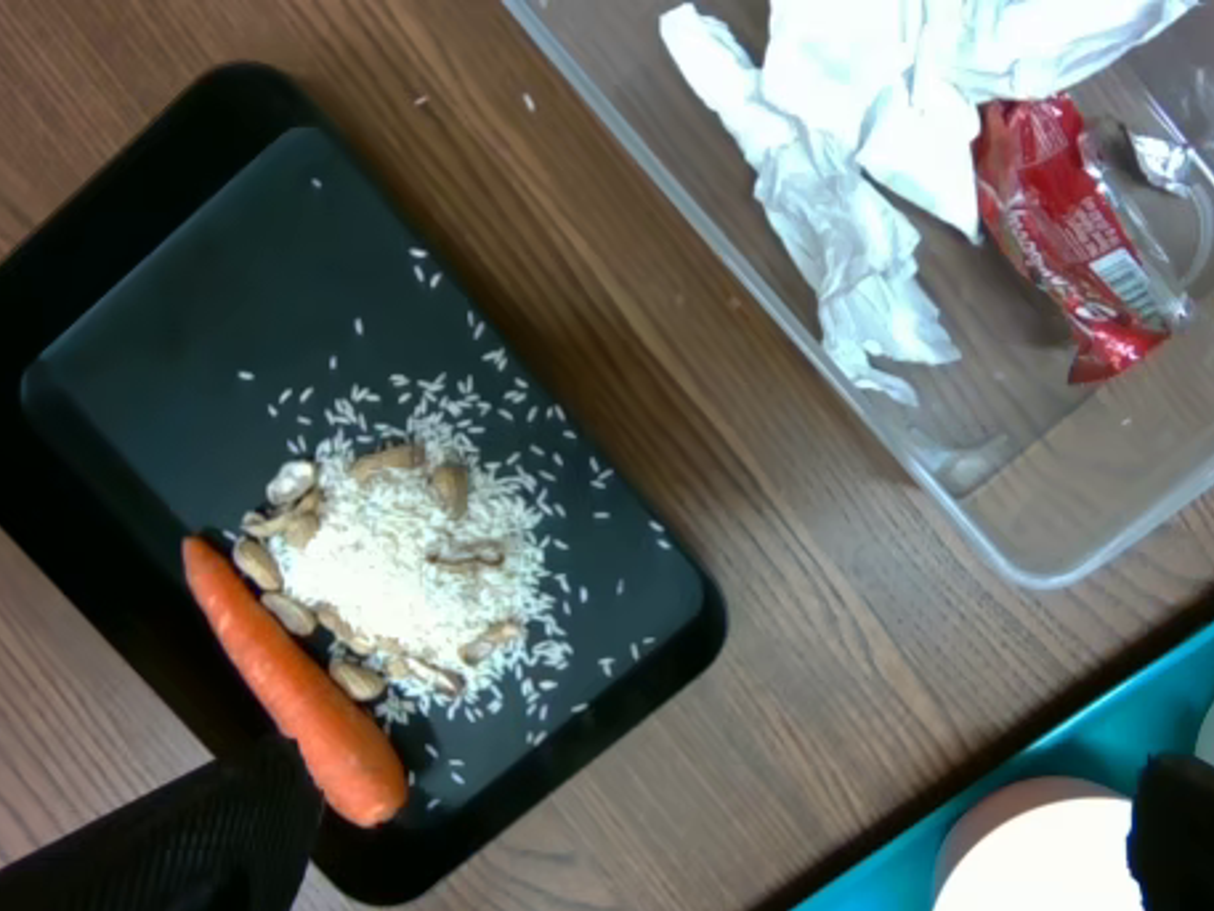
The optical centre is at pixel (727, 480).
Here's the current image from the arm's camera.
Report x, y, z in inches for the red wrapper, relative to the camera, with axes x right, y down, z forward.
(4.6, -3.8, 12.2)
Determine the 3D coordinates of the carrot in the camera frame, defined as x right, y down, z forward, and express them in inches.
(-5.6, 4.3, 12.8)
